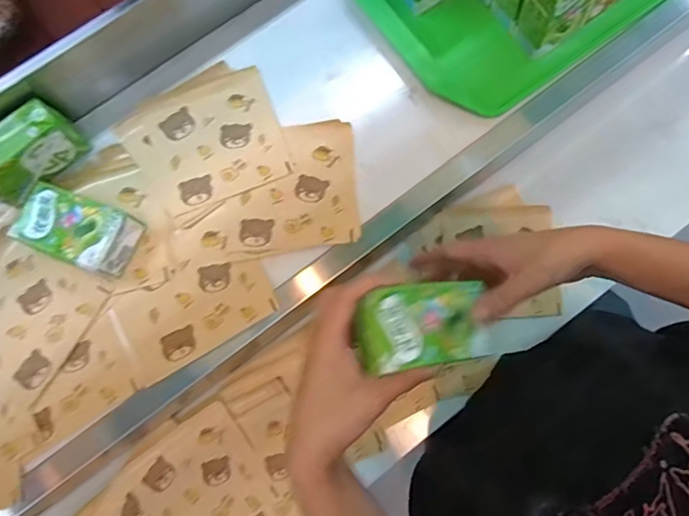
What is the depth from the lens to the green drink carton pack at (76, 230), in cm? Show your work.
Edge pixels: (19, 208), (134, 253)
Physical size parallel to the image plane: about 12.9 cm
Apparent size = sqrt((134 - 19)^2 + (253 - 208)^2) = 123 px
Focal length: about 520 px
Depth = focal length * physical size / apparent size = 520 * 12.9 / 123 = 54.5 cm
